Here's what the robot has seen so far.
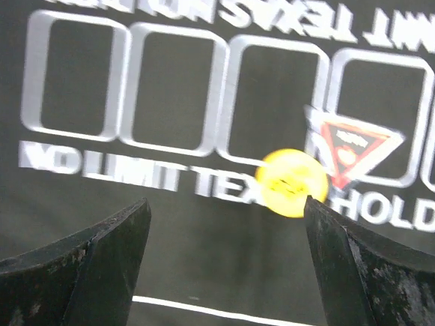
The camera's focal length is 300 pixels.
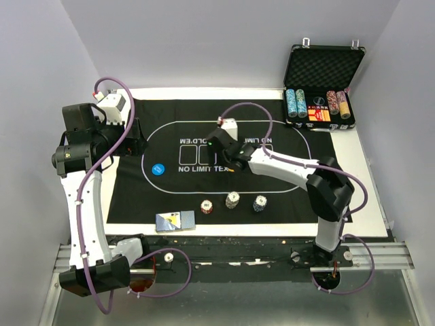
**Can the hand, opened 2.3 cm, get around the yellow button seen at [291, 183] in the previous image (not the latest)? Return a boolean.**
False

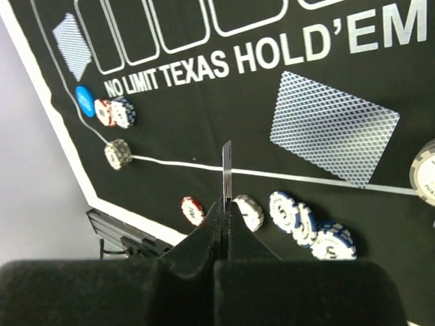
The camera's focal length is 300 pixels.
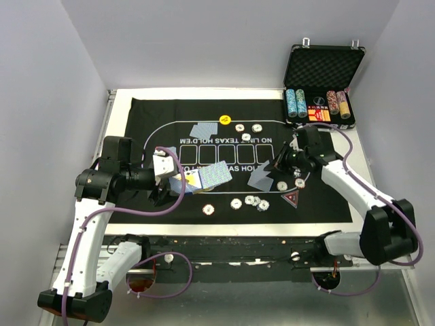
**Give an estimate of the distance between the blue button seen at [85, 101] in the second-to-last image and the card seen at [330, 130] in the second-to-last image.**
40.7 cm.

